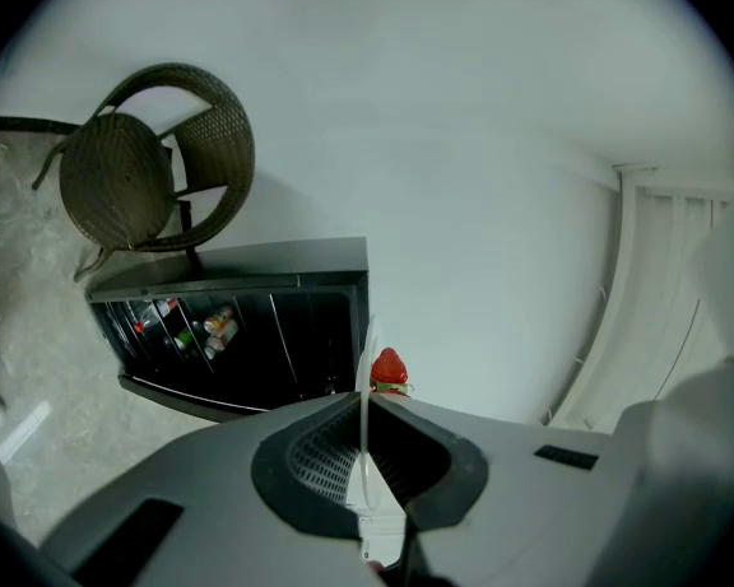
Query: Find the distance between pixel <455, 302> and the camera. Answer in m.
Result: Roughly 0.973 meters.
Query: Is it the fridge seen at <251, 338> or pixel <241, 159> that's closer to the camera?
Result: Pixel <241, 159>.
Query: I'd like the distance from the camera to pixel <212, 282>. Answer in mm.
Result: Roughly 307 millimeters.
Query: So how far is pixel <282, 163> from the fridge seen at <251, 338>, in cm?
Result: Roughly 78.6 centimeters.
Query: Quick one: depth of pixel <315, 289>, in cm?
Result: Roughly 30.3 centimeters.
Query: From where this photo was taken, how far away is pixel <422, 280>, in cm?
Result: Roughly 94.2 centimeters.
